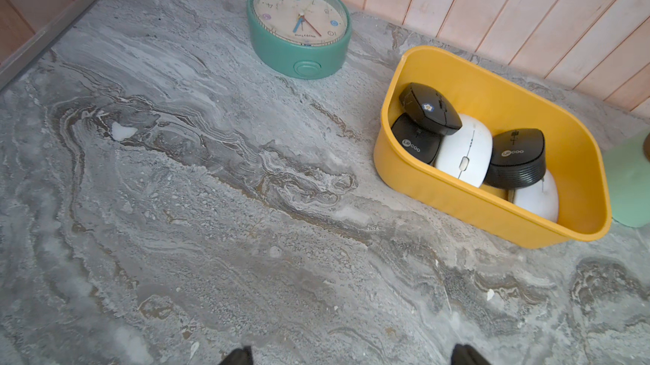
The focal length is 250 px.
Operator: Which side of the image would the black mouse at (424, 102) move toward on its way to the green clock, the left or the right?
Robot: left
Operator: In the picture, would the storage box at (482, 94) be moved right or left to get to the green clock?
Robot: left
Operator: Vertically in the frame, which direction is the green clock from the storage box at (482, 94): down or up?
Robot: up
